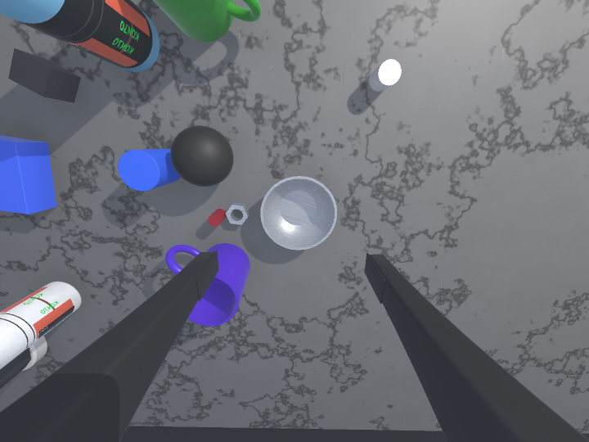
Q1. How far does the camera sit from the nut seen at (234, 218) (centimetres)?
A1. The distance between the lens and the nut seen at (234, 218) is 32.4 cm.

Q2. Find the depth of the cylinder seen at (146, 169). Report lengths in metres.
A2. The cylinder seen at (146, 169) lies at roughly 0.252 m from the camera.

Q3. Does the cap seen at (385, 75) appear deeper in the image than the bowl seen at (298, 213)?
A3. No.

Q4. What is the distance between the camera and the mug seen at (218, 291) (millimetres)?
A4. The z-distance from the camera to the mug seen at (218, 291) is 343 mm.

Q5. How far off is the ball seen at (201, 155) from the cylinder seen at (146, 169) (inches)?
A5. The distance from the cylinder seen at (146, 169) to the ball seen at (201, 155) is 2.4 in.

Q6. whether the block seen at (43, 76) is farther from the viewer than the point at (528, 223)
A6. No.

